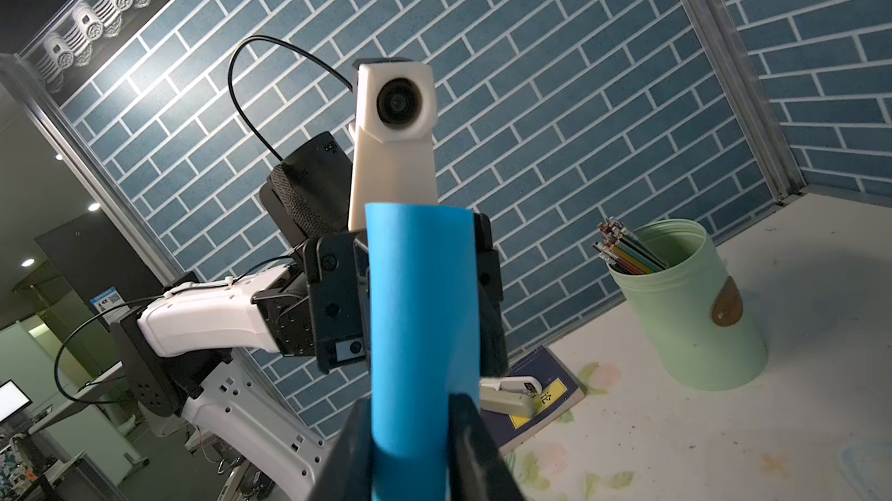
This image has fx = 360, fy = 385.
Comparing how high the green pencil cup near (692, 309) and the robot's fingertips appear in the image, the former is higher.
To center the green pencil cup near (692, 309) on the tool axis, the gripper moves 0.31 metres to the right and 0.18 metres down.
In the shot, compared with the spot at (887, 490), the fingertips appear higher.
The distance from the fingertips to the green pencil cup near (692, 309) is 0.43 metres.
